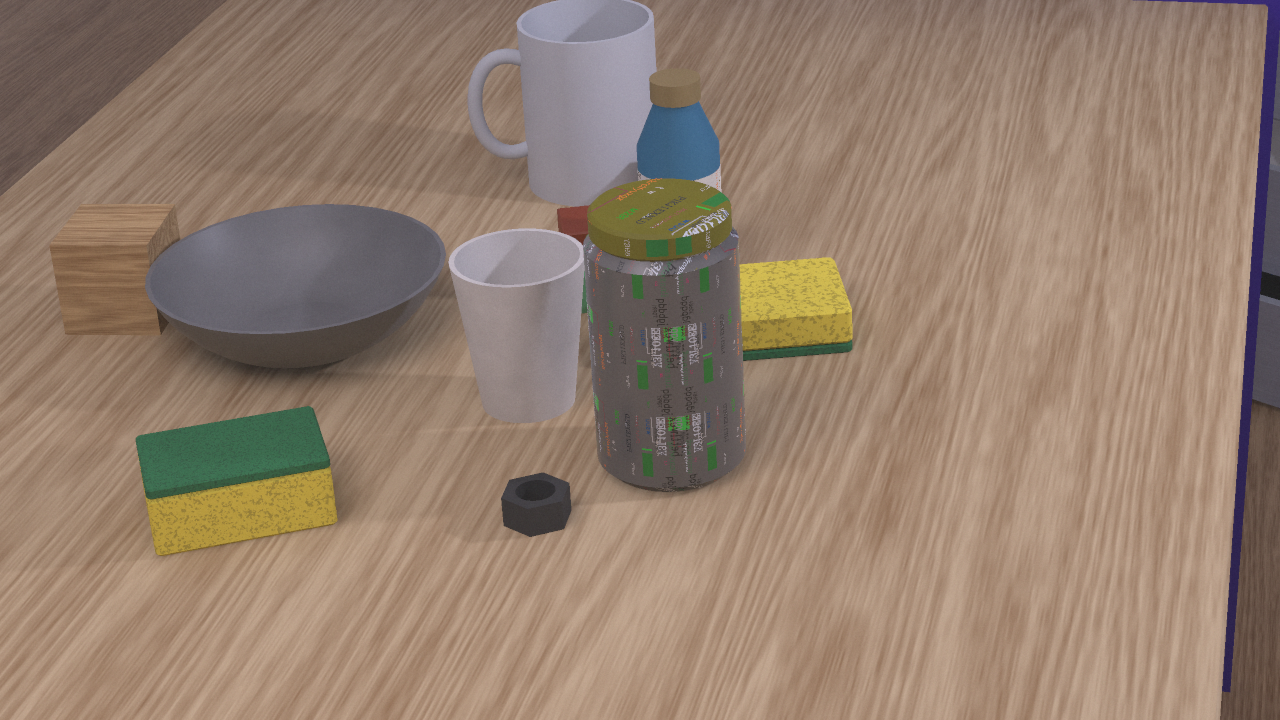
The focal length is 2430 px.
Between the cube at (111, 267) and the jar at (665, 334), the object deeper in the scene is the cube.
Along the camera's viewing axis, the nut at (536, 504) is 1.2 m out.
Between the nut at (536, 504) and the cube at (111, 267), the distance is 0.4 m.
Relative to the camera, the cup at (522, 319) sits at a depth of 1.3 m.
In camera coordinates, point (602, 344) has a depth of 1.2 m.
